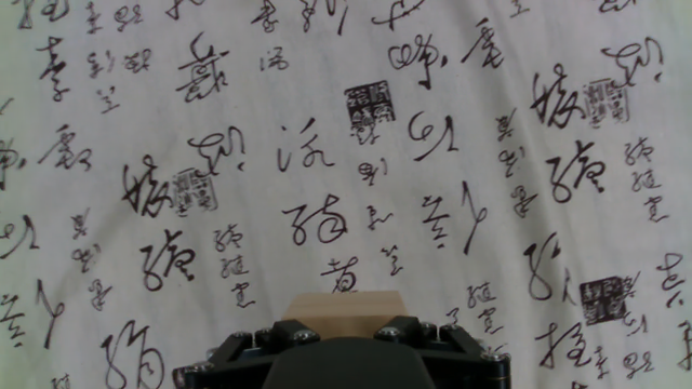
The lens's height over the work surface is 33.6 centimeters.
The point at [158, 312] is 0.0 centimeters above the work surface.
